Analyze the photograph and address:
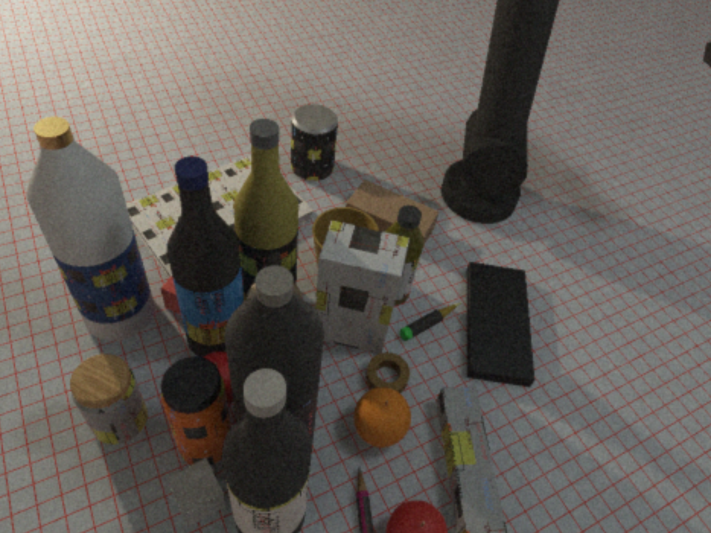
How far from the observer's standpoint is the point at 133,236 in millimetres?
685

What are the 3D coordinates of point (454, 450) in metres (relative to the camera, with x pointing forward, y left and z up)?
(0.683, -0.115, -0.213)

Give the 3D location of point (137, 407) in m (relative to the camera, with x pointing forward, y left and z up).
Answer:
(0.666, 0.240, -0.155)

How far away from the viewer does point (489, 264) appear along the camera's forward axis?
913mm

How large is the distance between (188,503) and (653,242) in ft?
2.697

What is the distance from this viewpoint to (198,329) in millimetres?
711

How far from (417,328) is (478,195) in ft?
0.902

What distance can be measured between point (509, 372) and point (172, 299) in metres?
0.454

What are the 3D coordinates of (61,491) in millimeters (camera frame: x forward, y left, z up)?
(656, 316, -241)

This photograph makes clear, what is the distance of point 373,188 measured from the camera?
3.066 ft

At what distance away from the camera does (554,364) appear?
0.810 meters

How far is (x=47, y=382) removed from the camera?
72.9 cm

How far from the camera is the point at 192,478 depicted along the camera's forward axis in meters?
0.633

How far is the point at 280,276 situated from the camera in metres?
0.473

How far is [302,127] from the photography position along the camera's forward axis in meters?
0.906
